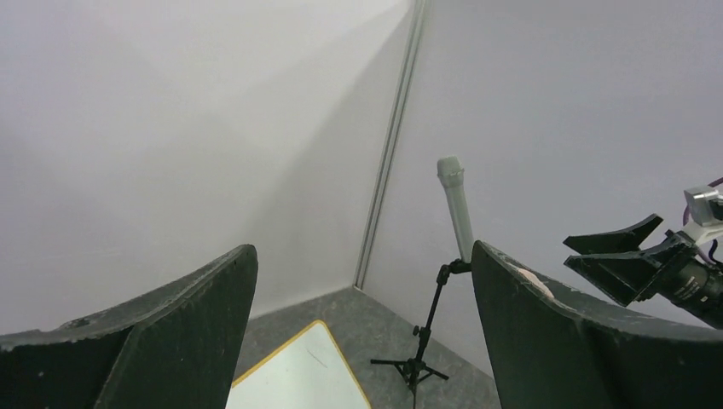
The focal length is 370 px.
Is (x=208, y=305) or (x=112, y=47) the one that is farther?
(x=112, y=47)

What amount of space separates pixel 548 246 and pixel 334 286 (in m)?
0.636

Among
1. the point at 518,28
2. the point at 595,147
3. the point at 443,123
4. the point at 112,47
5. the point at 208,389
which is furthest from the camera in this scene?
the point at 443,123

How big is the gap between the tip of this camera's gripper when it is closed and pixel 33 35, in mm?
630

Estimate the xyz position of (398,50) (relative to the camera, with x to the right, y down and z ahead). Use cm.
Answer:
(8.7, -43.5, 103.0)

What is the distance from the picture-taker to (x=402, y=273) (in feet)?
3.725

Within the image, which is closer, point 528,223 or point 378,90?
point 528,223

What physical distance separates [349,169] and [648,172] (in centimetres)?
68.6

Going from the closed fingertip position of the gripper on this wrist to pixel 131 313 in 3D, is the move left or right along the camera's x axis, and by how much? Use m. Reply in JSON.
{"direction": "left", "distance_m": 0.050}

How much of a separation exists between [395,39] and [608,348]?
1058mm

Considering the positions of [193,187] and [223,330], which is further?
[193,187]

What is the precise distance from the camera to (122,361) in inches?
2.64

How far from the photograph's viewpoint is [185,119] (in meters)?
0.686

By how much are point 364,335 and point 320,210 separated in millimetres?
355

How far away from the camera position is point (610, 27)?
2.399ft

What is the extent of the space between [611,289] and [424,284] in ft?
2.205

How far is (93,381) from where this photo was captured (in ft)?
0.197

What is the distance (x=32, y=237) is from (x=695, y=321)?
1.141 metres

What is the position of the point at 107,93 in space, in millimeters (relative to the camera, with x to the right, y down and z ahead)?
(-418, -181, 585)

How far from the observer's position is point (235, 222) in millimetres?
840

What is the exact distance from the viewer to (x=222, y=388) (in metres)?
0.113

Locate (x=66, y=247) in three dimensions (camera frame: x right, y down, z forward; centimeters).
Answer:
(-51.0, 7.1, 61.9)

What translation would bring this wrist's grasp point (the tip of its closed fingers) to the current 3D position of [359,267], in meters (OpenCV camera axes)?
(-0.025, 0.189, 1.081)

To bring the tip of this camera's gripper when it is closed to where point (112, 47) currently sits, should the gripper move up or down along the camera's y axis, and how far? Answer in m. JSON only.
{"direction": "up", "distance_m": 0.266}

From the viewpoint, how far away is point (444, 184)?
681 mm

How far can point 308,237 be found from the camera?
102.1cm

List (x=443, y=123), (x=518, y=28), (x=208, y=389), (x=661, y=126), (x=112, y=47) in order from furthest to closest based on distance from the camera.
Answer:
(x=443, y=123) > (x=518, y=28) > (x=661, y=126) > (x=112, y=47) > (x=208, y=389)
